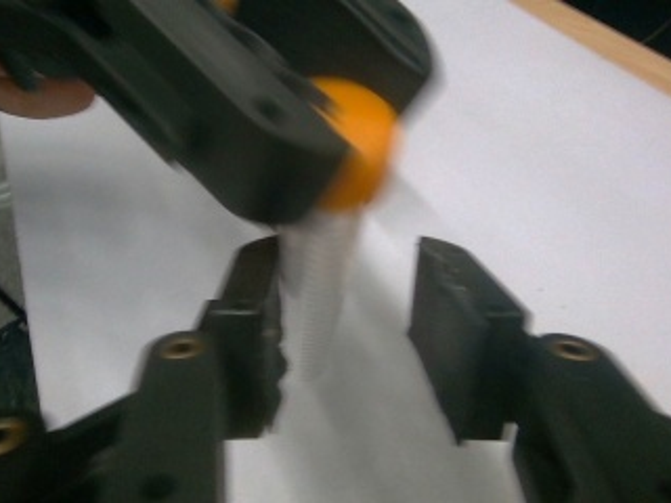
Question: What's the depth of the spot at (x=368, y=346) in this frame?
[A] 23 cm
[B] 37 cm
Answer: A

Question: What's the depth of the spot at (x=82, y=235) in this frame?
[A] 26 cm
[B] 52 cm
Answer: A

Question: What's the depth of the spot at (x=470, y=30) in this frame?
[A] 32 cm
[B] 46 cm
Answer: B

Question: What's the depth of the spot at (x=116, y=319) in this frame?
[A] 5 cm
[B] 10 cm
[C] 2 cm
[D] 23 cm
Answer: D

